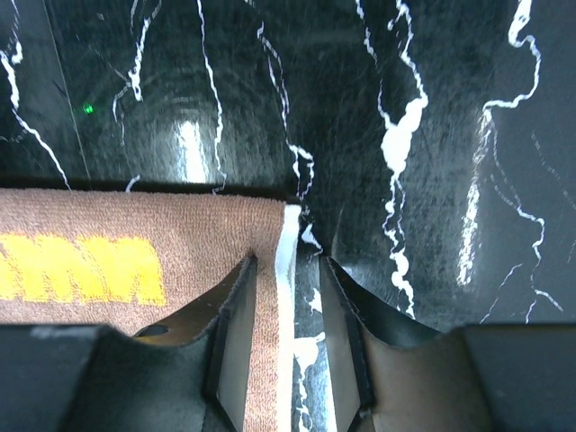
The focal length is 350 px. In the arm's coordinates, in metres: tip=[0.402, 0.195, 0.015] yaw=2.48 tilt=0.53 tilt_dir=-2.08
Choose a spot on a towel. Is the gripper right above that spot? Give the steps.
Towel: at (119, 260)
Going straight down, the gripper lands at: (287, 265)
Gap right in the picture ≈ -0.072 m
Gap up in the picture ≈ 0.002 m
Picture right, in the arm's axes = (cos(yaw), sin(yaw)) = (cos(2.48), sin(2.48)) = (-0.789, 0.614)
Picture up, in the arm's axes = (-sin(yaw), cos(yaw)) = (-0.614, -0.789)
Move = gap right × picture right + gap up × picture up = -0.072 × (-0.789, 0.614) + 0.002 × (-0.614, -0.789) = (0.056, -0.046) m
New position = tip + move = (0.402, 0.195) + (0.056, -0.046) = (0.458, 0.149) m
Distance to move = √(0.056² + (-0.046)²) = 0.072 m
Lined up (within 0.02 m)? 0.072 ≥ 0.02, so no
